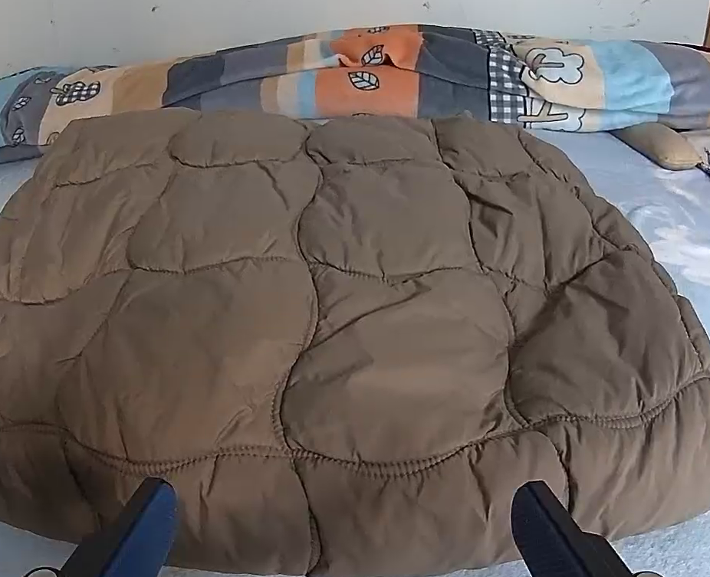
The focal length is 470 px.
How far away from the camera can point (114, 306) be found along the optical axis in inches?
8.24

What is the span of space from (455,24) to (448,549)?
1288 mm

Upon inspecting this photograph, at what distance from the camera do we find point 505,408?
0.186 m

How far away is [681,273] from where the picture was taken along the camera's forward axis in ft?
1.301

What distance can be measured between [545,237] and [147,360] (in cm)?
22.6

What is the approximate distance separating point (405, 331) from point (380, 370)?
2.5cm

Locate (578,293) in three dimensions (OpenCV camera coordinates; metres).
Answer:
(0.118, 0.000, 0.230)

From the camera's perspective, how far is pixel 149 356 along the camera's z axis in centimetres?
18.5

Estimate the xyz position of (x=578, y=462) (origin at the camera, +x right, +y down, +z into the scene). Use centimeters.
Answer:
(8.9, 6.6, 16.1)

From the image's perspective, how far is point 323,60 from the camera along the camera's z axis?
0.783 m

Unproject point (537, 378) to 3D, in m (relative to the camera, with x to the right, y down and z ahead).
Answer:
(0.080, 0.038, 0.194)

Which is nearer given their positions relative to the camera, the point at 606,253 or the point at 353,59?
the point at 606,253

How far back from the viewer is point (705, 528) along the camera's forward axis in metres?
0.186

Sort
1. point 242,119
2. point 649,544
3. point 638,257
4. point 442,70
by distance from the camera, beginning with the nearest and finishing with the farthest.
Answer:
point 649,544 → point 638,257 → point 242,119 → point 442,70

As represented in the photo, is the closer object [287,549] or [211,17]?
[287,549]

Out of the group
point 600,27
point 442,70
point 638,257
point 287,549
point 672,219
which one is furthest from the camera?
point 600,27

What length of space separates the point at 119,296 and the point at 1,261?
118mm

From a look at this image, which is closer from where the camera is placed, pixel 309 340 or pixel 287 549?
pixel 287 549

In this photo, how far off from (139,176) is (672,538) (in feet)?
1.278

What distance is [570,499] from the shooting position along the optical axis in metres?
0.159

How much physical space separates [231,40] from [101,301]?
119.9cm

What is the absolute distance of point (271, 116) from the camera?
379mm

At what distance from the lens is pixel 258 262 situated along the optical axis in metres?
0.233
